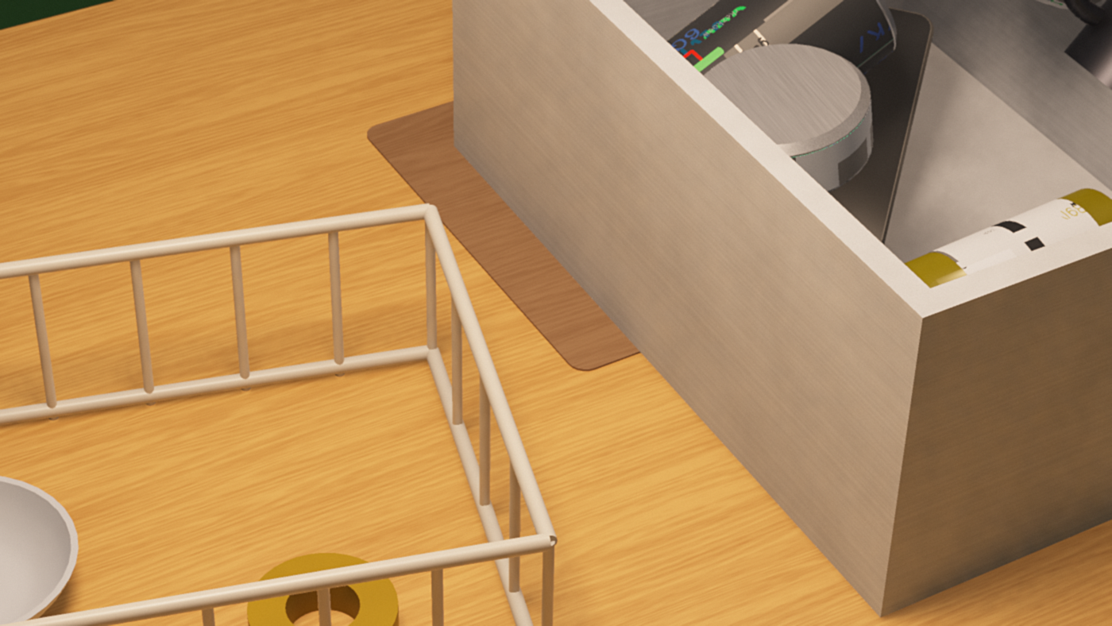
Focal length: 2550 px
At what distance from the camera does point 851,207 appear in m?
In this image, the depth of point 851,207 is roughly 1.31 m.
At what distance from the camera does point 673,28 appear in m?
Point 673,28 sits 1.40 m from the camera.
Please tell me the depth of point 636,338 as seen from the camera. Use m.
In this image, the depth of point 636,338 is roughly 1.25 m.
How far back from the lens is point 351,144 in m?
In camera coordinates, point 351,144 has a depth of 1.38 m.
